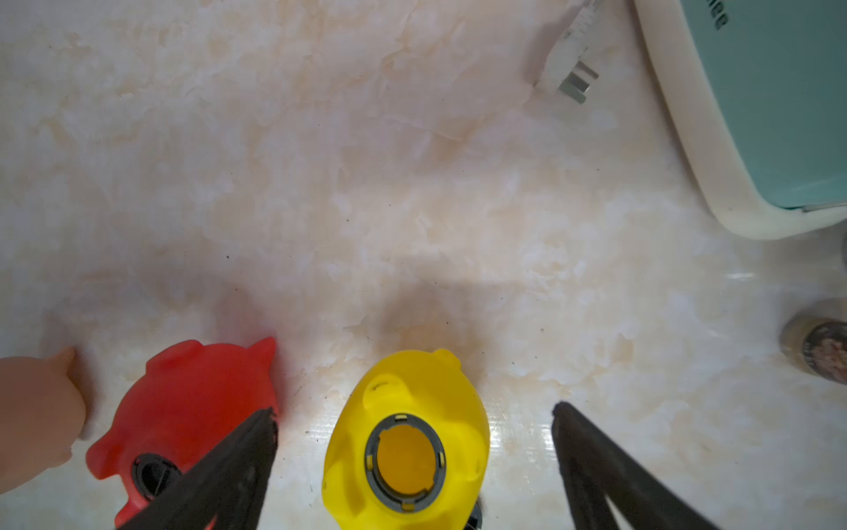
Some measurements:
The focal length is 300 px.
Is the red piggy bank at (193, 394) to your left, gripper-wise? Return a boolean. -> true
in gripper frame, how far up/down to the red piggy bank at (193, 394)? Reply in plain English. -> The gripper's vertical error to the red piggy bank at (193, 394), expressed in its own frame, is 8.5 centimeters down.
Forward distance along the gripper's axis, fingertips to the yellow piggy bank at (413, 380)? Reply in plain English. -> The approach depth from the fingertips to the yellow piggy bank at (413, 380) is about 6.0 centimeters.
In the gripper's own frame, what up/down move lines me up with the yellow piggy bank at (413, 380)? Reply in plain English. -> For the arm to point straight at the yellow piggy bank at (413, 380), its up/down shift in the gripper frame is 4.9 centimeters down.
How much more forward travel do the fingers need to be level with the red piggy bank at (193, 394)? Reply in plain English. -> The forward distance from the fingertips along the gripper's axis to the red piggy bank at (193, 394) is 8.0 centimeters.
